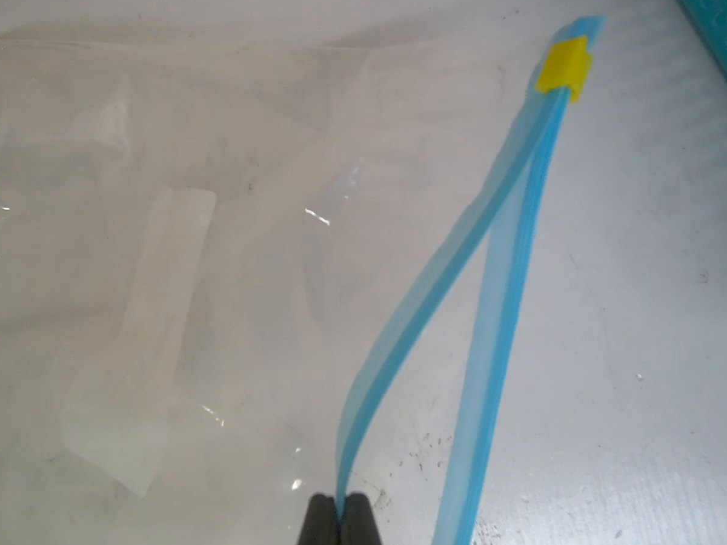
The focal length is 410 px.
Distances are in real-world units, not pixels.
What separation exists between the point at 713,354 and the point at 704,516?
69mm

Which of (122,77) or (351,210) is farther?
(122,77)

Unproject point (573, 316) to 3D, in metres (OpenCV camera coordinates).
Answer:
(0.101, 0.020, 0.203)

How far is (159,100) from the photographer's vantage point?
0.768 ft

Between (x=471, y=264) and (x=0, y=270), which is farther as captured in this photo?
(x=0, y=270)

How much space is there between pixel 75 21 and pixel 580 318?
1.093 ft

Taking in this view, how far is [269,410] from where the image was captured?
0.685ft

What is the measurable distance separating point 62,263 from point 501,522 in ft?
0.893

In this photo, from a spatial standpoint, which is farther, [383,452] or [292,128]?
[292,128]

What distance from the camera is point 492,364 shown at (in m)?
0.203

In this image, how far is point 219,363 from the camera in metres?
0.213

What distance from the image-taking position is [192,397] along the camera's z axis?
21.2cm

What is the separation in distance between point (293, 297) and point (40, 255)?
15.7cm

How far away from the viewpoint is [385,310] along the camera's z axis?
0.209 meters

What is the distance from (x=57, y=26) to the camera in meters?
0.247

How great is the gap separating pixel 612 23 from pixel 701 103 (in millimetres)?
57

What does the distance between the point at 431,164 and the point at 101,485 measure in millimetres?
242

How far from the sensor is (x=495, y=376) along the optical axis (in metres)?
0.202

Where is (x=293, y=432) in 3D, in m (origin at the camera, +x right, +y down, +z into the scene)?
(-0.037, 0.078, 0.207)

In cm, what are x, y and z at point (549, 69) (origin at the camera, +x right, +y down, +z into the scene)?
(9.4, -9.6, 21.5)

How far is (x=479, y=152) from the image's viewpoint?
214mm
